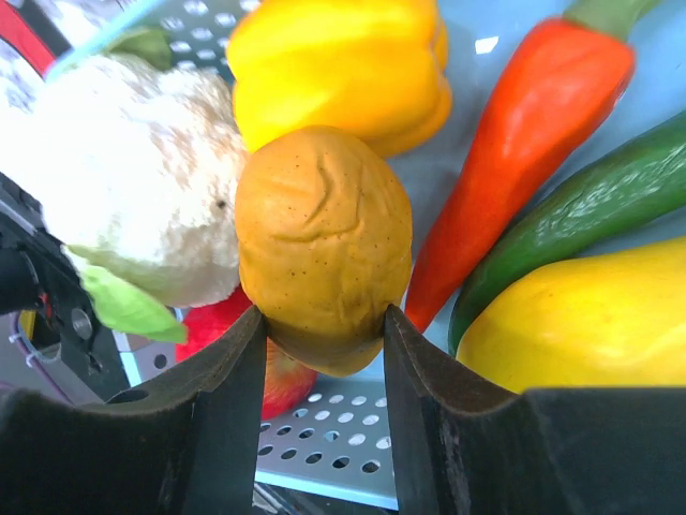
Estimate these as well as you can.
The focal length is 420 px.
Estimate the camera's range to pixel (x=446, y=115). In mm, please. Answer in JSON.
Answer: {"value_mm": 159}
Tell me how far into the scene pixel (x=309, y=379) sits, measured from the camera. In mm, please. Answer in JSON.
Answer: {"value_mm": 230}
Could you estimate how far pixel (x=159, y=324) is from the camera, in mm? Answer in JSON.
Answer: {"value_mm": 139}
